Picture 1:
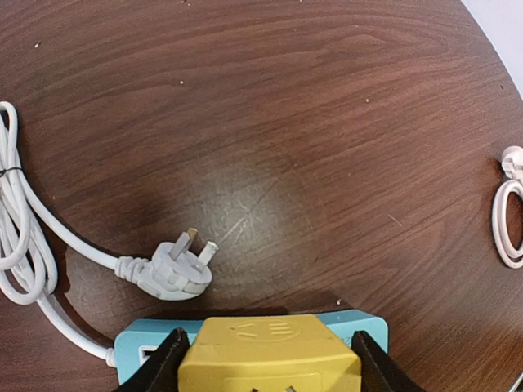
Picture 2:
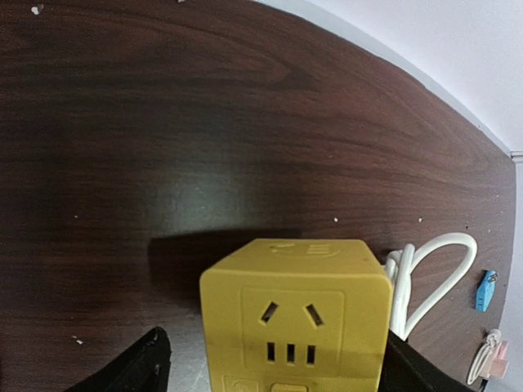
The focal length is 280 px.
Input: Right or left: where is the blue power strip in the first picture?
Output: Left.
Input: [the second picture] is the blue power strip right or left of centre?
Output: Right.
